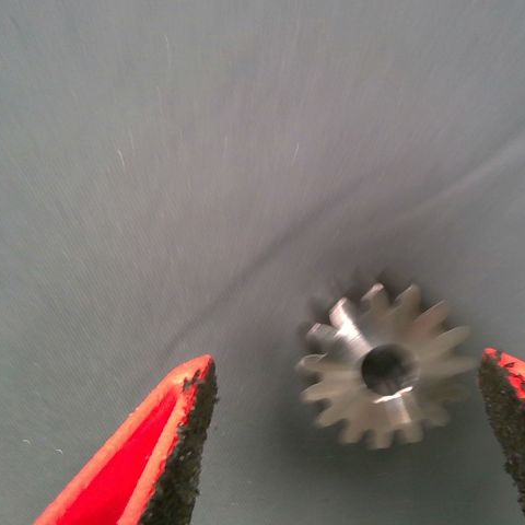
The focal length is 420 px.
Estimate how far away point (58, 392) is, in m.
0.15
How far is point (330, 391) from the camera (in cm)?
14.1
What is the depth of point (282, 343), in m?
0.15
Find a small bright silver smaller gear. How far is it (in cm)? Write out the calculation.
Position in the image: (384, 396)
Edges: (329, 313), (441, 425)
Size in pixels = sqrt((441 - 329)**2 + (425 - 313)**2) = 158 px
Actual size ~ 5.5 cm
Distance from the camera = focal length * actual size / size in pixels = 420 * 5.5 / 158 = 14.6 cm
